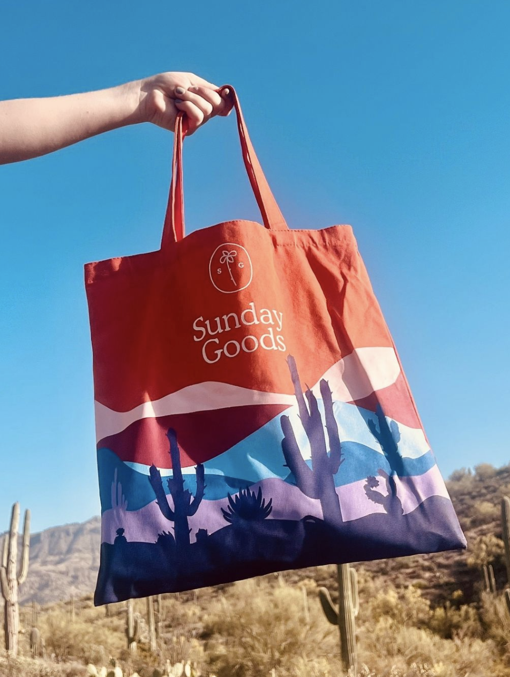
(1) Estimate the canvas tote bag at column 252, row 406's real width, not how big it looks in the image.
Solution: About 14.8 in.
